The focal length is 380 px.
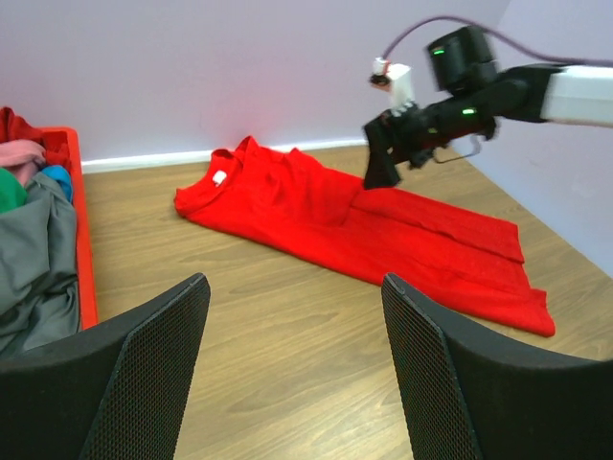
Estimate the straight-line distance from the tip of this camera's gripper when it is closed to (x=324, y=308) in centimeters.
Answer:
38.4

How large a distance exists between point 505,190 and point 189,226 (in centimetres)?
73.6

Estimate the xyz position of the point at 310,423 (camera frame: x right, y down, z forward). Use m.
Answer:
(0.002, 0.206, 0.409)

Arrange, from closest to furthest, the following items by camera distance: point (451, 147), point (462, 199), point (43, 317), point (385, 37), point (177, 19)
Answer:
point (43, 317) → point (177, 19) → point (385, 37) → point (462, 199) → point (451, 147)

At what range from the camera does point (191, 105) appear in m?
0.660

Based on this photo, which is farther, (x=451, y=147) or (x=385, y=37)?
(x=451, y=147)

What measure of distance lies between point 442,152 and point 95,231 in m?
0.795

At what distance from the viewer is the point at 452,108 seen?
0.480m

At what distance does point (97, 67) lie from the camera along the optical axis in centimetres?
55.1

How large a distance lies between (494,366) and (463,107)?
476mm

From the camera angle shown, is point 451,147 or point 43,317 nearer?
point 43,317

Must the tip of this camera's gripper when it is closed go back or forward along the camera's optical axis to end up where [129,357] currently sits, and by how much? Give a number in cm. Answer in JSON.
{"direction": "back", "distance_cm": 6.3}

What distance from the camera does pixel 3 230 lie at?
0.364m

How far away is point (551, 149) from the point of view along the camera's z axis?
795mm

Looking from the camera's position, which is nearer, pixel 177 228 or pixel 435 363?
pixel 435 363

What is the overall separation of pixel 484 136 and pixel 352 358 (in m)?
0.332

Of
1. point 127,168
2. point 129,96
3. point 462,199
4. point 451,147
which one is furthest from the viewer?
point 451,147

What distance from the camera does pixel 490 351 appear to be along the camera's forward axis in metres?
0.073

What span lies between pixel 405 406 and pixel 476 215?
72.0 cm

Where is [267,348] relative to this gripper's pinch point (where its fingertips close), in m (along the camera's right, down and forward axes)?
(-0.044, 0.121, 0.312)

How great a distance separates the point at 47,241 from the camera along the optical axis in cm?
39.2

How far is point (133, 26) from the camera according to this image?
0.536 metres

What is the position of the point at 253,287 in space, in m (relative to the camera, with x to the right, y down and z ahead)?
(-0.078, 0.073, 0.524)

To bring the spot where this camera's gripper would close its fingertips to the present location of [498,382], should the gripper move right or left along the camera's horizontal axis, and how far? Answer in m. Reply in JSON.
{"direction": "right", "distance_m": 0.037}

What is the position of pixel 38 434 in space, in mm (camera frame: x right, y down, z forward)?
(-44, 33, 61)

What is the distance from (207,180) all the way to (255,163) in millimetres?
108

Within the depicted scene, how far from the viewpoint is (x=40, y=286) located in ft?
1.278
